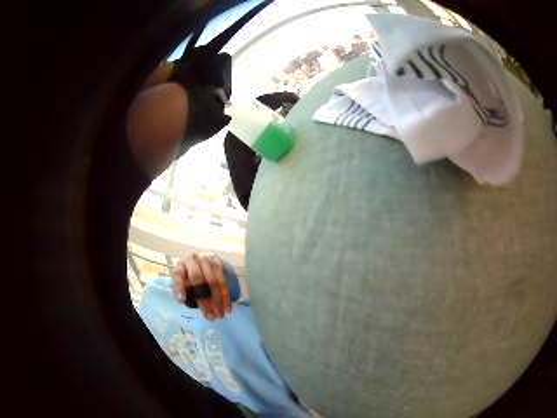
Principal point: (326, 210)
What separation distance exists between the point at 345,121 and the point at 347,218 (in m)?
0.116

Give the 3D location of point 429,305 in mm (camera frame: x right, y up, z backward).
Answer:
(70, -65, -66)

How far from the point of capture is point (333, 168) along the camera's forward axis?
0.153 m

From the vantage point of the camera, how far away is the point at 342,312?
0.106 meters

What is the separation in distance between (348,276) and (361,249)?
25 mm

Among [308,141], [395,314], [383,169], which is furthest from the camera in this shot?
[308,141]

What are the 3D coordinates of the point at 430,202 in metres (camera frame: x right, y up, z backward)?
(0.077, 0.006, -0.087)

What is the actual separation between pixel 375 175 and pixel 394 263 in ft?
0.248

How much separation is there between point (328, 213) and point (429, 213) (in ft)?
0.304

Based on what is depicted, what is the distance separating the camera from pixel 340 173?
0.475ft

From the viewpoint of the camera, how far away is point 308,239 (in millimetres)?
152

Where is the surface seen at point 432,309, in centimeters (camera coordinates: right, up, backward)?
(7.2, -6.7, -6.3)

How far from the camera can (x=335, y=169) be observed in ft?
0.495

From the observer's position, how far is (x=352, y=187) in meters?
0.132

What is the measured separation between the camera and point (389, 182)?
110mm

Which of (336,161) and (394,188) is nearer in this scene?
(394,188)

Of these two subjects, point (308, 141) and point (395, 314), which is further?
point (308, 141)

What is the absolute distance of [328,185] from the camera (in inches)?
5.98

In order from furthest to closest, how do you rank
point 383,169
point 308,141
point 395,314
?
1. point 308,141
2. point 383,169
3. point 395,314

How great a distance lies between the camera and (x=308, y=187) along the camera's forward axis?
0.172 meters

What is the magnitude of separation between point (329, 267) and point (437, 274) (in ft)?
0.301

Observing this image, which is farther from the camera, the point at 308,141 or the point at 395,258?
the point at 308,141
